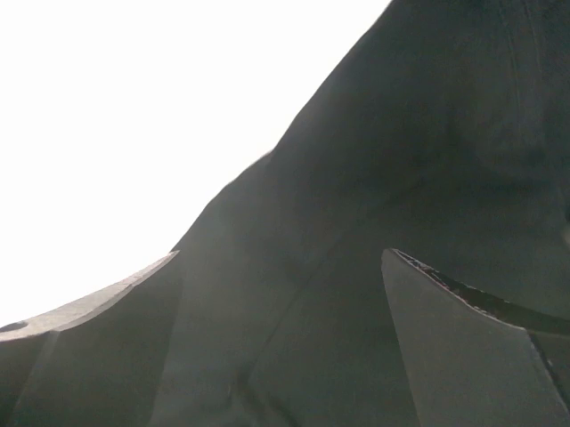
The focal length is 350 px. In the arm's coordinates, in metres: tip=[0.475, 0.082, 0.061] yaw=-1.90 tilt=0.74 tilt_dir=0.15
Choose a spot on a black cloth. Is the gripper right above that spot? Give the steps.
Black cloth: pixel (424, 151)
Spot straight below the gripper: (315, 232)
Offset right in the image ~ 0.052 m
Offset up in the image ~ 0.044 m
Image right, in the arm's axes = (cos(yaw), sin(yaw)) = (cos(-1.90), sin(-1.90)) = (-0.323, -0.946)
Image up, in the arm's axes = (-sin(yaw), cos(yaw)) = (0.946, -0.323)
Move = offset right * image right + offset up * image up = 0.052 * (-0.323, -0.946) + 0.044 * (0.946, -0.323) = (0.025, -0.063) m
New position = tip + move = (0.475, 0.082) + (0.025, -0.063) = (0.500, 0.019) m
Distance to move = sqrt(0.025**2 + (-0.063)**2) = 0.068 m
Lined up (within 0.02 m)? 0.068 >= 0.02, so no
